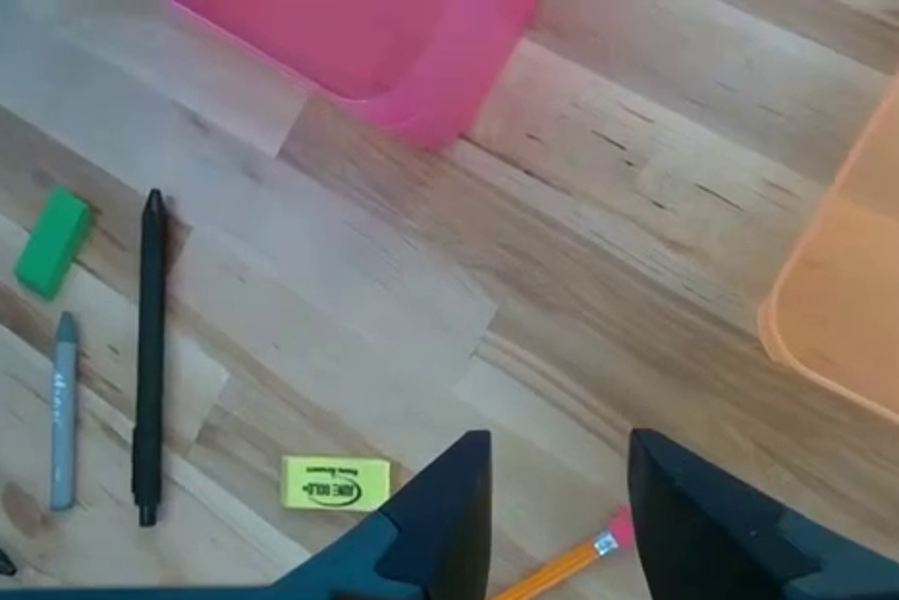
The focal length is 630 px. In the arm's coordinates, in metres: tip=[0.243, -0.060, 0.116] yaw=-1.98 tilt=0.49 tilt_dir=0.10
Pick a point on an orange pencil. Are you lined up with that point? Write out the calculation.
Orange pencil: at (614, 539)
Spot straight below the gripper: (624, 418)
Error right in the picture ≈ -0.003 m
Error up in the picture ≈ -0.044 m
Picture right, in the arm's axes = (cos(yaw), sin(yaw)) = (cos(-1.98), sin(-1.98)) = (-0.398, -0.917)
Picture up, in the arm's axes = (-sin(yaw), cos(yaw)) = (0.917, -0.398)
Move = error right × picture right + error up × picture up = -0.003 × (-0.398, -0.917) + (-0.044) × (0.917, -0.398) = (-0.039, 0.020) m
Target = tip + move = (0.243, -0.060) + (-0.039, 0.020) = (0.204, -0.040) m
Length of the move = √((-0.039)² + 0.020²) = 0.044 m
Lined up (within 0.02 m)? 0.044 ≥ 0.02, so no
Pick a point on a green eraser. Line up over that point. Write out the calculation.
Green eraser: at (60, 232)
Spot straight below the gripper: (624, 418)
Error right in the picture ≈ -0.249 m
Error up in the picture ≈ 0.081 m
Picture right, in the arm's axes = (cos(yaw), sin(yaw)) = (cos(-1.98), sin(-1.98)) = (-0.398, -0.917)
Picture up, in the arm's axes = (-sin(yaw), cos(yaw)) = (0.917, -0.398)
Move = error right × picture right + error up × picture up = -0.249 × (-0.398, -0.917) + 0.081 × (0.917, -0.398) = (0.173, 0.196) m
Target = tip + move = (0.243, -0.060) + (0.173, 0.196) = (0.416, 0.136) m
Length of the move = √(0.173² + 0.196²) = 0.261 m
Lined up before moving (within 0.02 m)? 0.261 ≥ 0.02, so no
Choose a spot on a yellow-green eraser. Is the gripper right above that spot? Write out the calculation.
Yellow-green eraser: at (334, 483)
Spot straight below the gripper: (624, 418)
Error right in the picture ≈ -0.113 m
Error up in the picture ≈ -0.027 m
Picture right, in the arm's axes = (cos(yaw), sin(yaw)) = (cos(-1.98), sin(-1.98)) = (-0.398, -0.917)
Picture up, in the arm's axes = (-sin(yaw), cos(yaw)) = (0.917, -0.398)
Move = error right × picture right + error up × picture up = -0.113 × (-0.398, -0.917) + (-0.027) × (0.917, -0.398) = (0.020, 0.114) m
Target = tip + move = (0.243, -0.060) + (0.020, 0.114) = (0.263, 0.054) m
Length of the move = √(0.020² + 0.114²) = 0.116 m
Lined up (within 0.02 m)? 0.116 ≥ 0.02, so no
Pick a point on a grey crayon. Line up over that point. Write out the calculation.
Grey crayon: at (68, 336)
Spot straight below the gripper: (624, 418)
Error right in the picture ≈ -0.245 m
Error up in the picture ≈ 0.033 m
Picture right, in the arm's axes = (cos(yaw), sin(yaw)) = (cos(-1.98), sin(-1.98)) = (-0.398, -0.917)
Picture up, in the arm's axes = (-sin(yaw), cos(yaw)) = (0.917, -0.398)
Move = error right × picture right + error up × picture up = -0.245 × (-0.398, -0.917) + 0.033 × (0.917, -0.398) = (0.128, 0.212) m
Target = tip + move = (0.243, -0.060) + (0.128, 0.212) = (0.371, 0.152) m
Length of the move = √(0.128² + 0.212²) = 0.248 m
Lined up before moving (within 0.02 m)? 0.248 ≥ 0.02, so no
